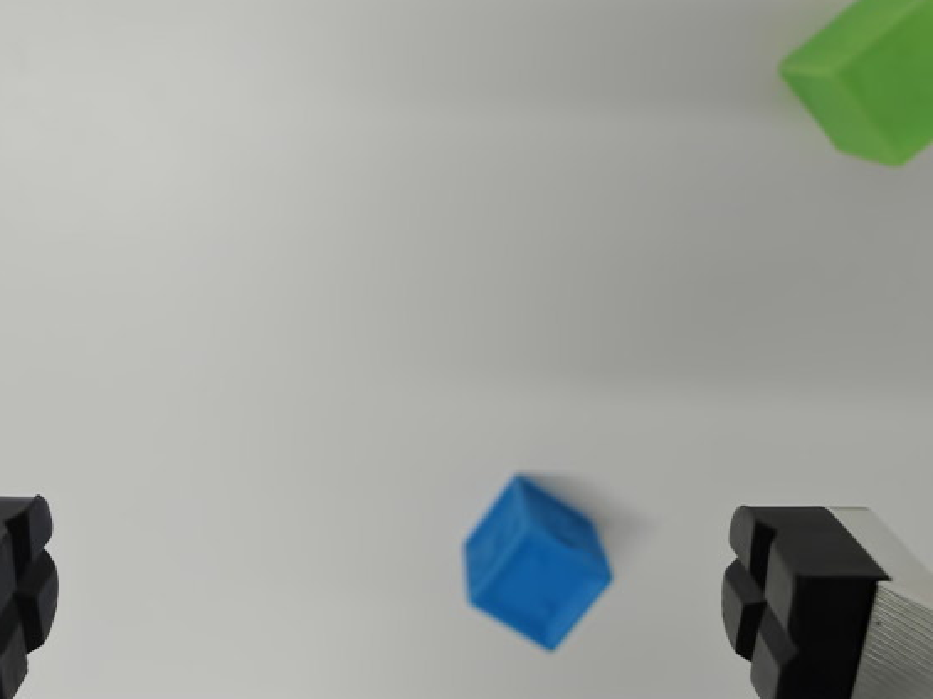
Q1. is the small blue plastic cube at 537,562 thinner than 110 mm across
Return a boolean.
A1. True

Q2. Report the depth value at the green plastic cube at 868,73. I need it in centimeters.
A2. Roughly 35.9 cm from the viewpoint.

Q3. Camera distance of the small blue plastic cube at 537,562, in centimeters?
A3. That's 43.1 cm.

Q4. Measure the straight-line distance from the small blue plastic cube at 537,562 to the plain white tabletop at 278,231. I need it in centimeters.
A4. roughly 21.3 cm

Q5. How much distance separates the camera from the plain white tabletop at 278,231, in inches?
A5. I'd estimate 17.1 in.

